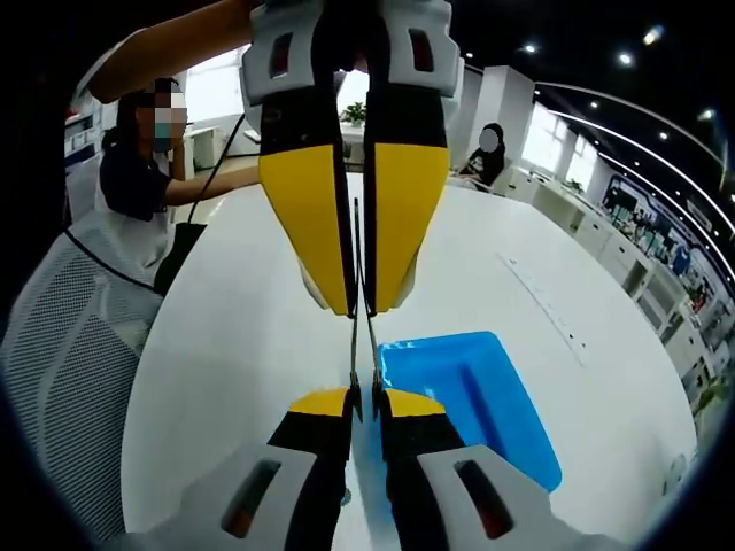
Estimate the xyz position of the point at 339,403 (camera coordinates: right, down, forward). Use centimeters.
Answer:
(-1.2, 4.7, 8.5)

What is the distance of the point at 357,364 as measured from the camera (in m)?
0.23

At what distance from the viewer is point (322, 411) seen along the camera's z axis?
0.08m

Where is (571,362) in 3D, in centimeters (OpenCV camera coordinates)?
(29.5, 11.9, 25.0)

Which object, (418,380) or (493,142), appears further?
(493,142)

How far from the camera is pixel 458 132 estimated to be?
140.02 inches

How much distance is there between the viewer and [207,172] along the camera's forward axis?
2865 millimetres

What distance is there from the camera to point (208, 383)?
175mm

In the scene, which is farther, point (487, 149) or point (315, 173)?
point (487, 149)

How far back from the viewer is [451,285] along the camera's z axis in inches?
13.62

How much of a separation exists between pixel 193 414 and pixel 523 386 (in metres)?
0.29

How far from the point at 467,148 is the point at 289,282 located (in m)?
4.40

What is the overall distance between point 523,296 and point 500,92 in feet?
14.04

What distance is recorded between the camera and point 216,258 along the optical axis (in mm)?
313

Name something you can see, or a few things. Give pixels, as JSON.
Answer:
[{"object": "tweezers", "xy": [355, 344]}]

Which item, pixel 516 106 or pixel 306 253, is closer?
pixel 306 253

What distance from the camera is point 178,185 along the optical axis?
433 millimetres

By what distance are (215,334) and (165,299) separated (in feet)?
0.36
